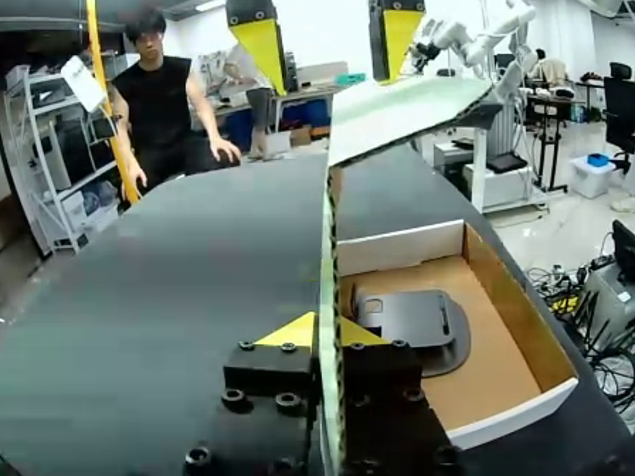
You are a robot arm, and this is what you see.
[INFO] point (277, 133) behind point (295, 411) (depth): 386 cm
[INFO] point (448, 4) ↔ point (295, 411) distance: 546 cm
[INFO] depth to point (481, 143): 131 cm
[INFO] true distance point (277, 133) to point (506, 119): 306 cm
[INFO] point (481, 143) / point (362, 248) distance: 139 cm
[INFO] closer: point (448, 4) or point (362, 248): point (362, 248)
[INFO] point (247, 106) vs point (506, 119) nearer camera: point (506, 119)
